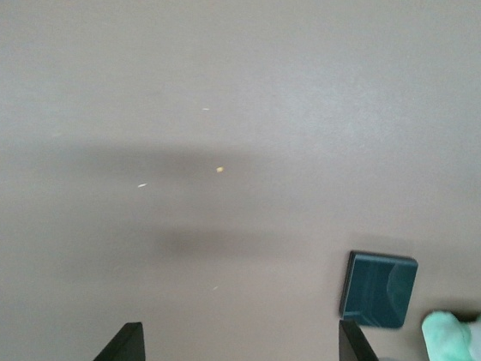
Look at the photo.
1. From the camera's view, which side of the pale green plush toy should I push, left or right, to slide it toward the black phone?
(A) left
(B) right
B
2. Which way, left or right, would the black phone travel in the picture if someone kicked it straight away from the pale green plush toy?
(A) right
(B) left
B
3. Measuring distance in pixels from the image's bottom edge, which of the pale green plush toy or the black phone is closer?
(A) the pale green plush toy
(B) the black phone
A
